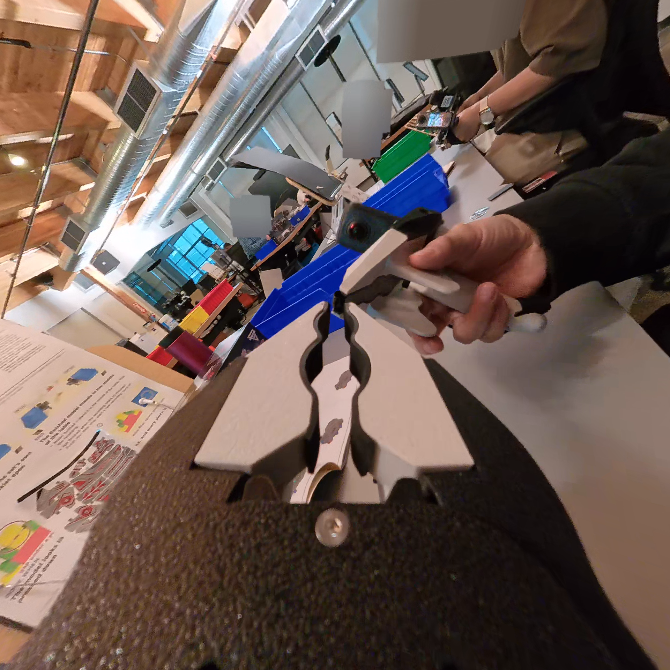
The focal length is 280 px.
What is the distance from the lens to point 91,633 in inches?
1.54

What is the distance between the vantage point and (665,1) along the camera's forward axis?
7.492ft

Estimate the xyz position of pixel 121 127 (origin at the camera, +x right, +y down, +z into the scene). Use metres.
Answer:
(-2.545, -2.466, 3.348)

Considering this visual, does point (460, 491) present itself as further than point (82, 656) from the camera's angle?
Yes

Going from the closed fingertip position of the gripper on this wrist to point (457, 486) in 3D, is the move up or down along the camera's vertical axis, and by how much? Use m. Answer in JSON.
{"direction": "down", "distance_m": 0.047}

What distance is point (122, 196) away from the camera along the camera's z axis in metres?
4.262

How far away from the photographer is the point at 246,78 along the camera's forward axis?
4.427 metres

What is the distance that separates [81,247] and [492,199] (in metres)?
6.161

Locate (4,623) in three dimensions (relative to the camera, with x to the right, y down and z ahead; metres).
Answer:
(-0.331, 0.289, 0.281)

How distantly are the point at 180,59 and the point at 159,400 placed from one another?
3.914 m

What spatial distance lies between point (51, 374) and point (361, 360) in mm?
555

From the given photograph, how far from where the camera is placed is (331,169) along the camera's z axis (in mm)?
4346

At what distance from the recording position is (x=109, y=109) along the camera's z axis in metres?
3.523

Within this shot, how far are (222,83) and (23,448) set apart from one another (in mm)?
5755

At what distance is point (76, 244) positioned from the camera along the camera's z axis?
456.7 cm

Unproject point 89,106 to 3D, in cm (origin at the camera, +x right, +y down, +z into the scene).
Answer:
(-288.3, -267.4, 329.6)

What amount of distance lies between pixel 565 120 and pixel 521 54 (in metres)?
0.214

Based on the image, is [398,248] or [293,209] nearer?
[398,248]

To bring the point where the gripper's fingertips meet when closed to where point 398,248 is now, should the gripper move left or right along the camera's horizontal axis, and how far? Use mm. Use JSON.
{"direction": "right", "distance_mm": 39}

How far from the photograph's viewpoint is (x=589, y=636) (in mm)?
39

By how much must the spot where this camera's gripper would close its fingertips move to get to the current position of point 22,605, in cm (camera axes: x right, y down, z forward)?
(-32.3, 29.5, 13.8)

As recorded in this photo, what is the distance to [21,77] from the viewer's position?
2.713 metres

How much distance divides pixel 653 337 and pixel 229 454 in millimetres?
337

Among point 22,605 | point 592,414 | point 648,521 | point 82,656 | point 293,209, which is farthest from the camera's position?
point 293,209

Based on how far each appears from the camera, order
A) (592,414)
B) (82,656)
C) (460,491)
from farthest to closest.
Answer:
(592,414), (460,491), (82,656)

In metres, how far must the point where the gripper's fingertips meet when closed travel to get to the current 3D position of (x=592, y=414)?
0.208
